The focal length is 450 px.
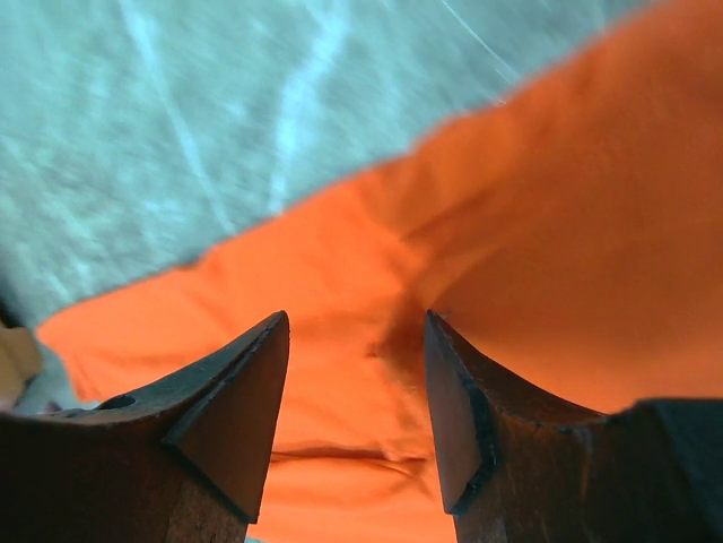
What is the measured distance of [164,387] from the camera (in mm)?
86

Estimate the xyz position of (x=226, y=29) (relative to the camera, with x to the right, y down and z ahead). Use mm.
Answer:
(-57, -94, 173)

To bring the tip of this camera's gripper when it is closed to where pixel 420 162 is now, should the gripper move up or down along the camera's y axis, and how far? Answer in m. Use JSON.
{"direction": "up", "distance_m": 0.052}

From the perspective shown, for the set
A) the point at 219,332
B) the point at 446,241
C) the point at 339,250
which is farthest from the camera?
the point at 219,332

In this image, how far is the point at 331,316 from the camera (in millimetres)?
200

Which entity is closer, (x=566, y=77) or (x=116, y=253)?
(x=566, y=77)

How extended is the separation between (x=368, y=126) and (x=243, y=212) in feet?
0.278

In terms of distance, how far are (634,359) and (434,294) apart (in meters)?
0.066

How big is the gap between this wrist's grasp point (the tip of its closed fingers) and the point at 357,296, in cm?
3.8

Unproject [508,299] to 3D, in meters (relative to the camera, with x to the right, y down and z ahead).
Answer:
(0.046, 0.010, 0.147)

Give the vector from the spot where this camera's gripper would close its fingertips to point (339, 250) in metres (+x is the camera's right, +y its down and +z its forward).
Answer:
(-0.007, -0.026, 0.033)

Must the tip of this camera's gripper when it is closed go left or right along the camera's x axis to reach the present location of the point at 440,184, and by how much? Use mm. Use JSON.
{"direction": "right", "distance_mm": 27}

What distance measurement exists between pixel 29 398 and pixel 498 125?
29.03 inches

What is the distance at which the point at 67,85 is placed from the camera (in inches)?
9.71

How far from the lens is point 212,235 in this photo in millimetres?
232

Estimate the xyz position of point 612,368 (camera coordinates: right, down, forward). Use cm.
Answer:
(7.4, 3.0, 13.4)

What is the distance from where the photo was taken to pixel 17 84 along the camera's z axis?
0.902ft

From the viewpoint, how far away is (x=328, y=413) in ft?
0.773

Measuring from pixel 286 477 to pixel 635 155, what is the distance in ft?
0.826

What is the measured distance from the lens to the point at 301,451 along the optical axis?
26.6 cm

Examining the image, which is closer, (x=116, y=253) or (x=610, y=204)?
(x=610, y=204)

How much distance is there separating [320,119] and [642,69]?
10.5cm

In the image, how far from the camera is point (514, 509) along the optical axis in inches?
2.42

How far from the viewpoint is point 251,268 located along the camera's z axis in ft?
0.716

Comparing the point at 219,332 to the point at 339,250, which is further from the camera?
the point at 219,332

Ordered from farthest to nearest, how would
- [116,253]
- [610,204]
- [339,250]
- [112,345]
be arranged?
[112,345] > [116,253] > [339,250] > [610,204]

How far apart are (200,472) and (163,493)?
1.2 centimetres
